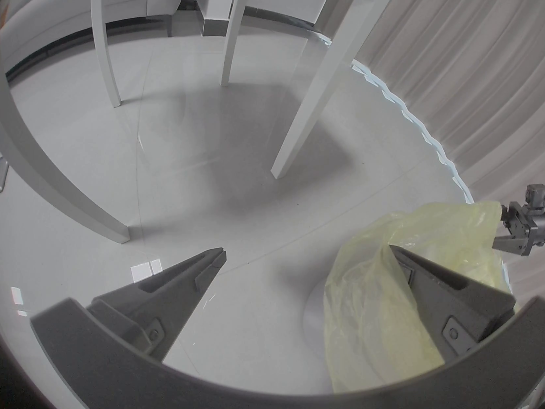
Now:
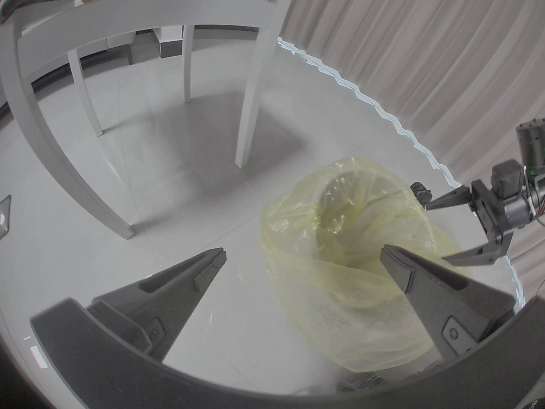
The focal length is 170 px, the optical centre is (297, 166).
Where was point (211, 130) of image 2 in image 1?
[247, 124]
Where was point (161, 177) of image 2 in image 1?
[177, 171]
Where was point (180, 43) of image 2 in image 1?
[226, 24]
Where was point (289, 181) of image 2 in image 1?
[331, 205]
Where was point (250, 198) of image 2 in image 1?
[283, 219]
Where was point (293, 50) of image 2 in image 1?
hidden
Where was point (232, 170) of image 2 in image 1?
[266, 180]
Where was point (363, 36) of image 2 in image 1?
[419, 51]
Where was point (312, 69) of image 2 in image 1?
[358, 76]
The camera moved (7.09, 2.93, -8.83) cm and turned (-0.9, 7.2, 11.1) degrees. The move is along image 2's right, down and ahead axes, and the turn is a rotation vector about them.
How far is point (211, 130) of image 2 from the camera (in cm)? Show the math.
Same point in image 1: (247, 124)
Lens distortion: too large to triangulate
Depth ~ 51.0 cm
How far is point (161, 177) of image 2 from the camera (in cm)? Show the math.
Same point in image 1: (177, 171)
Lens distortion: too large to triangulate
Depth ~ 35.9 cm
